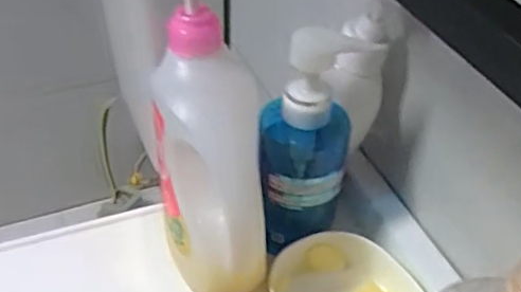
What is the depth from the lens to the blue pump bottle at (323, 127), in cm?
46.6
